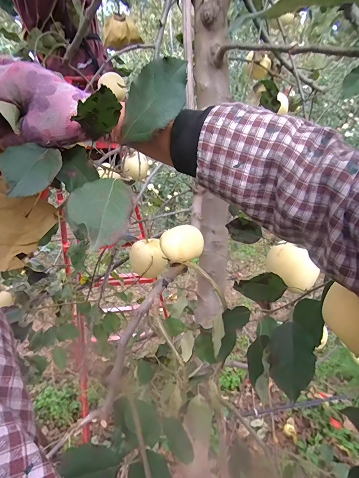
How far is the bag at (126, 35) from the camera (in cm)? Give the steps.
Edge pixels: (103, 42), (143, 42)
Actual size ≈ 11.8 cm
Size in the image = 143 − 103 = 40 px
Focal length ≈ 280 px
Distance = focal length × actual size ÷ size in the image = 280 × 11.8 ÷ 40 = 82.6 cm
